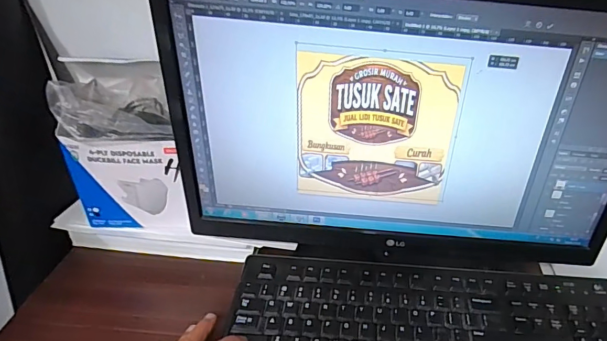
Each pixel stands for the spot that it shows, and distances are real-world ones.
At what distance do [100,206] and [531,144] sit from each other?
1.524 ft

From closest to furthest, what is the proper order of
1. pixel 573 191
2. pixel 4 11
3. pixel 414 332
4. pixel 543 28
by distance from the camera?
1. pixel 543 28
2. pixel 573 191
3. pixel 414 332
4. pixel 4 11

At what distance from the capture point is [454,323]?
1.328ft

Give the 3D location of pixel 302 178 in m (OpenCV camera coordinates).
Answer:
(0.001, 0.008, 0.407)

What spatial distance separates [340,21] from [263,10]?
0.201 feet

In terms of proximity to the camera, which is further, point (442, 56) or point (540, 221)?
point (540, 221)

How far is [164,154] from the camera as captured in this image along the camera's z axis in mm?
455

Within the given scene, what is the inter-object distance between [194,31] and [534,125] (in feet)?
0.99

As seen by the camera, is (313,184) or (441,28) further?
(313,184)

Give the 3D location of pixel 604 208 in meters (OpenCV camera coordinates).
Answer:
(0.301, 0.038, 0.365)

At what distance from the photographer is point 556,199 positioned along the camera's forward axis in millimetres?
368

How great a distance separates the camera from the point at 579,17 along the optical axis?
0.28 meters

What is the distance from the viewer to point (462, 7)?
0.30 m

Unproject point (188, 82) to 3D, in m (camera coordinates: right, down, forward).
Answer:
(-0.096, -0.077, 0.377)

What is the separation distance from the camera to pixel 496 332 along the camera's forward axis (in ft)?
1.29

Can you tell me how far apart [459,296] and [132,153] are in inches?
15.00

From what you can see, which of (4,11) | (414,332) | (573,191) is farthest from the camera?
(4,11)

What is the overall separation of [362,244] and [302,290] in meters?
0.11

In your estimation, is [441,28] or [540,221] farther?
[540,221]

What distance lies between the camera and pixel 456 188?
1.251 ft

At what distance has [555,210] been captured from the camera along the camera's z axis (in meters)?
0.38

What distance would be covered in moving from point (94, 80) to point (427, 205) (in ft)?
1.26

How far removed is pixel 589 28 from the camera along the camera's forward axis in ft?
0.95
